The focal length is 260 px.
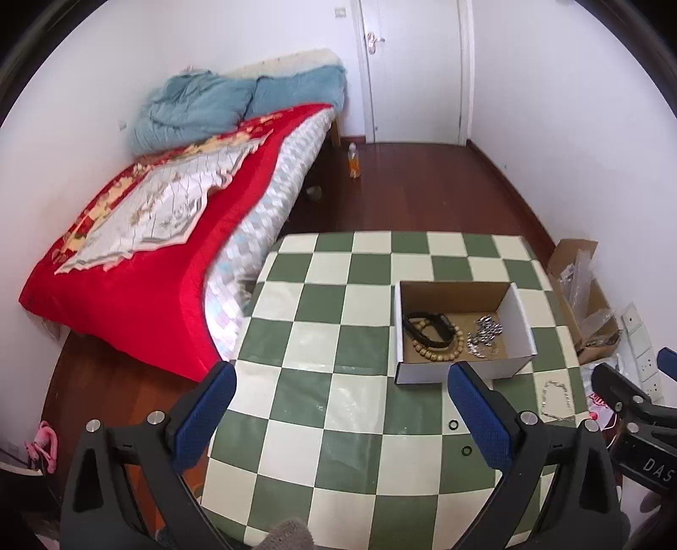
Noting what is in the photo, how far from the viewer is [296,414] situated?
1.030ft

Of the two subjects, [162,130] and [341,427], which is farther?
[162,130]

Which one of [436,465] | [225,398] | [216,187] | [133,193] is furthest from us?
[133,193]

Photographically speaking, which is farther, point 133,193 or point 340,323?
point 133,193

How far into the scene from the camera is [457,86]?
156.1cm

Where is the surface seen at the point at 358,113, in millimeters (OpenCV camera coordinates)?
(156, -1533, 1913)

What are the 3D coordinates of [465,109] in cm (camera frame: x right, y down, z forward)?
(111.6, -158.2, 171.3)

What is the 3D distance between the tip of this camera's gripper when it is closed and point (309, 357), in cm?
25.2

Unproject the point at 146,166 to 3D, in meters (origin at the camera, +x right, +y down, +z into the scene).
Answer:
(-1.405, -0.873, 1.334)

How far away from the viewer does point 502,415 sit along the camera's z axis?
67mm

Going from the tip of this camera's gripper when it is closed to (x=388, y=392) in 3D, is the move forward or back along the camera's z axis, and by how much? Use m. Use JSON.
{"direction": "forward", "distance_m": 0.191}

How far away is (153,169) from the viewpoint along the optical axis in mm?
1165

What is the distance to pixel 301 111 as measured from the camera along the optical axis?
1.35 meters

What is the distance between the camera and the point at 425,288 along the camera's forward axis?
0.35 m

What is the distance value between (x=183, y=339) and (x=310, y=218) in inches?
41.26

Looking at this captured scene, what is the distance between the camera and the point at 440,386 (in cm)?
31.5

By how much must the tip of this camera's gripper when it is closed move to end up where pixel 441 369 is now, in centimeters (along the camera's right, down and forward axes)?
(12.2, 6.5, 15.3)

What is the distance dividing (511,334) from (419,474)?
233 mm

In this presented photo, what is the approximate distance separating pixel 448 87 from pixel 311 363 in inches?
94.50

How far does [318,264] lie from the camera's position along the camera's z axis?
49.2cm

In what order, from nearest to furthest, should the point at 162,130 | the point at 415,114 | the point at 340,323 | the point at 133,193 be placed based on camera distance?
the point at 340,323 < the point at 133,193 < the point at 162,130 < the point at 415,114

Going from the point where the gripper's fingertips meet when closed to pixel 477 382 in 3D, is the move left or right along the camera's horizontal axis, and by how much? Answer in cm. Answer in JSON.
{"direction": "right", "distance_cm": 5.4}

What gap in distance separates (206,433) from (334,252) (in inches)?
17.80

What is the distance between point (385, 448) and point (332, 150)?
2.27 meters

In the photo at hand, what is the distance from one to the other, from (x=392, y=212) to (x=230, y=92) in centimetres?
149.5

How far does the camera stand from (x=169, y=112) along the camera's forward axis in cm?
128.7
